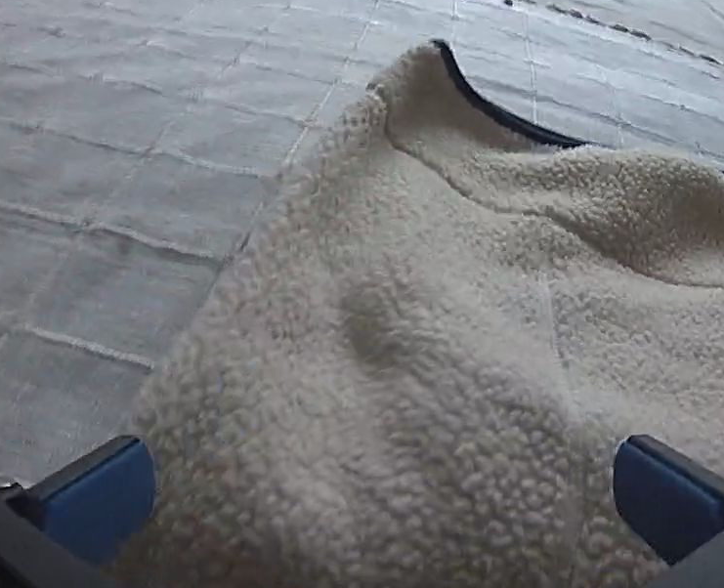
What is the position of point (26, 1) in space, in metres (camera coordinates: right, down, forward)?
(-0.270, -0.231, 0.501)

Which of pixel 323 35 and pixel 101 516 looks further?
pixel 323 35

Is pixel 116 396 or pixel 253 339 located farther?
pixel 116 396

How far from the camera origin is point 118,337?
273mm

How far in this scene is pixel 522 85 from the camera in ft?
1.753

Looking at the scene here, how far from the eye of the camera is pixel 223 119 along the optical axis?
406 millimetres

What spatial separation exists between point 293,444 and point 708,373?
14.9 cm

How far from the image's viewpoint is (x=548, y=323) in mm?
241

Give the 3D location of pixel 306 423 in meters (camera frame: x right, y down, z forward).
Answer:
(-0.014, 0.033, 0.181)

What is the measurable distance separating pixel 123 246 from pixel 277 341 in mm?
142

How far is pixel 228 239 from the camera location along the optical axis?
1.079ft

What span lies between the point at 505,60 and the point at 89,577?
0.566 metres

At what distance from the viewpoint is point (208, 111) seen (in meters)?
0.410

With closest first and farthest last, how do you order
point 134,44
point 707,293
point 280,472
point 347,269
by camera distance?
point 280,472 < point 347,269 < point 707,293 < point 134,44

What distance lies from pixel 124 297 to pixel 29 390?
0.061 metres

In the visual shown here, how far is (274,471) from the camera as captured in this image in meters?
0.167

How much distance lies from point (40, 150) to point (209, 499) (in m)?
0.264

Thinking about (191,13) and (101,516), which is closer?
(101,516)

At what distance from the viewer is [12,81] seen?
1.312ft

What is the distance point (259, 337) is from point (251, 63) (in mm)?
324

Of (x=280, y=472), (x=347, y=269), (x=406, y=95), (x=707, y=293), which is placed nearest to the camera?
(x=280, y=472)

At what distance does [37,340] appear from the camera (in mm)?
263

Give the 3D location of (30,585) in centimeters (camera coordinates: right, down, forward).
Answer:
(-3.8, 3.3, 7.2)
